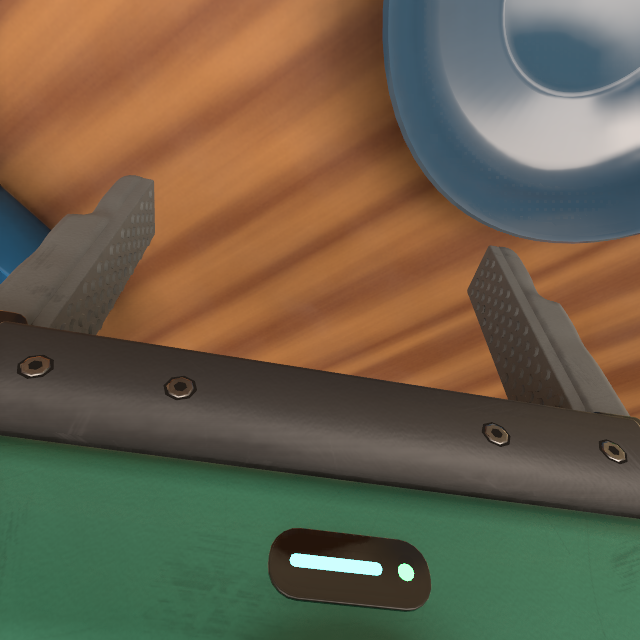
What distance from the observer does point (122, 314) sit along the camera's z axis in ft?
1.04

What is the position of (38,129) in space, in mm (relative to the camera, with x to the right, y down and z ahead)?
(-142, -96, 242)

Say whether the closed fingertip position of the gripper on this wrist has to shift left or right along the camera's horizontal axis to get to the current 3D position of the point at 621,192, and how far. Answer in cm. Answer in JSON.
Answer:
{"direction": "right", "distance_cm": 14.3}

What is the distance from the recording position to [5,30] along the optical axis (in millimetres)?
214

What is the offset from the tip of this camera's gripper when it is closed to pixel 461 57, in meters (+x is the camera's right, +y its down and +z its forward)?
(0.061, -0.086, 0.045)

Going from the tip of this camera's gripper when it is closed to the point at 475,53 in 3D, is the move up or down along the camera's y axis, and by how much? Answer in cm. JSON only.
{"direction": "up", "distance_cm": 8.9}

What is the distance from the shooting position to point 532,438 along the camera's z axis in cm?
7.8

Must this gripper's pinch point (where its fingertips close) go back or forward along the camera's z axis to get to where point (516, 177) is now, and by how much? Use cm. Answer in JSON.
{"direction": "forward", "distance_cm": 7.1}

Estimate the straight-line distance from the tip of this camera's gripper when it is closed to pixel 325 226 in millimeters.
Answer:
116

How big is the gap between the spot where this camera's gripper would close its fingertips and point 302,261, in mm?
128

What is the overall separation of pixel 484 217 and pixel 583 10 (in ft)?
0.31

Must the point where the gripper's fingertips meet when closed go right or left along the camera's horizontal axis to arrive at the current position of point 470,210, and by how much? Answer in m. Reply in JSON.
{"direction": "right", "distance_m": 0.066}

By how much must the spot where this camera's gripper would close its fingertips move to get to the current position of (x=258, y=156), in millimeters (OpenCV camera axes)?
(-33, -58, 87)

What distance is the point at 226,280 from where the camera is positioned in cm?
29.9

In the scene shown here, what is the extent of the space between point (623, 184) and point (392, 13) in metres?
0.14

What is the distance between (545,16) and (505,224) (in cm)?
8.8

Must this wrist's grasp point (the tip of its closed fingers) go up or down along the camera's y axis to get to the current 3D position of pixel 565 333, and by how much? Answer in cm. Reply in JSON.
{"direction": "down", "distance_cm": 3.1}

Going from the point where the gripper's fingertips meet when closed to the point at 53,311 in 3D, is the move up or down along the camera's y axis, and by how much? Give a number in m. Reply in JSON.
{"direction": "down", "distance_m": 0.026}

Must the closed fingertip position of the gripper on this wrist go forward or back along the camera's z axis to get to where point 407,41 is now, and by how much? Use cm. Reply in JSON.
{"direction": "forward", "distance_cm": 2.4}

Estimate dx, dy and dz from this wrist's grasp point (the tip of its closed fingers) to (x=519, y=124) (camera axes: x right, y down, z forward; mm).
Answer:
(94, -65, 64)
